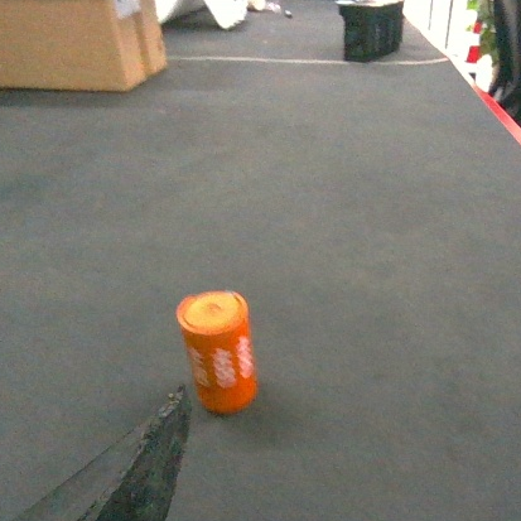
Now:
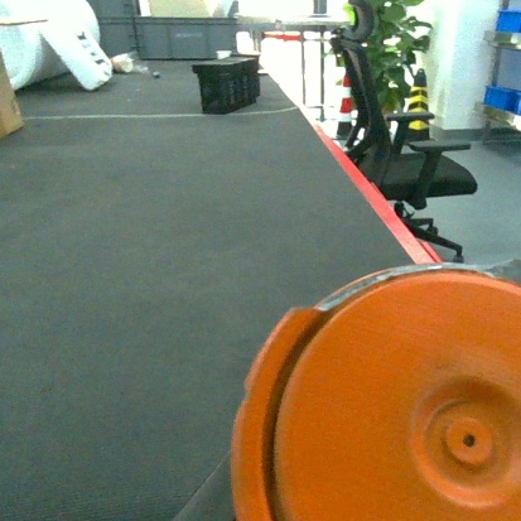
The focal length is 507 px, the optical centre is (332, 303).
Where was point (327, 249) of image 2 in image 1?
[518, 242]
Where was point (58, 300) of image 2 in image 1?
[228, 278]
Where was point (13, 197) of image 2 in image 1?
[165, 147]
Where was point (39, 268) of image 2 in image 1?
[202, 234]
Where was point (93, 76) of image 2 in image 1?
[231, 14]
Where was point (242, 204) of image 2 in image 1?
[408, 175]
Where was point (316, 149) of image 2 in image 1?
[478, 112]
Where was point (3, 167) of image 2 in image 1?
[152, 111]
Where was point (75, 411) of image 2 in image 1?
[266, 429]
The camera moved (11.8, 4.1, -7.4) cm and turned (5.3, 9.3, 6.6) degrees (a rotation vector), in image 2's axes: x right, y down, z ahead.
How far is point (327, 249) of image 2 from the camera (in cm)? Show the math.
Match in image 1: (518, 242)
Lens distortion: small
Without the rotation = (518, 242) rotated by (-5.3, -9.3, -6.6) degrees = (423, 276)
Shift in x = 423 - 327 = 96 px
Pixels from centre = 423 - 332 = 91 px
Depth = (focal length * move right - pixels from centre * move ahead) / shift = (507 * 11.8 - 91 * (-7.4)) / 96 = (5982.6 - (-673.4)) / 96 = 6656 / 96 = 69.3 cm
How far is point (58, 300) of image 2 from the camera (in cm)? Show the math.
Match in image 1: (228, 278)
Lens distortion: small
Without the rotation = (228, 278) rotated by (-5.3, -9.3, -6.6) degrees = (139, 342)
Shift in x = 139 - 58 = 81 px
Pixels from centre = 139 - 332 = -193 px
Depth = (focal length * move right - pixels from centre * move ahead) / shift = (507 * 11.8 - (-193) * (-7.4)) / 81 = (5982.6 - 1428.2) / 81 = 4554.4 / 81 = 56.2 cm
